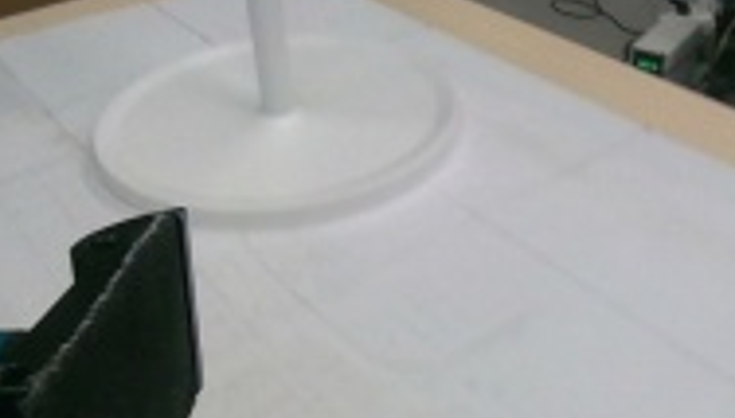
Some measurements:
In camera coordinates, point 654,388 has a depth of 12.4 in.
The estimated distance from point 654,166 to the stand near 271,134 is 8.2 in.
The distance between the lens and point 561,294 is 14.3 in.
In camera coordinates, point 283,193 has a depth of 16.6 in.
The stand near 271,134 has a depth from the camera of 18.6 in.
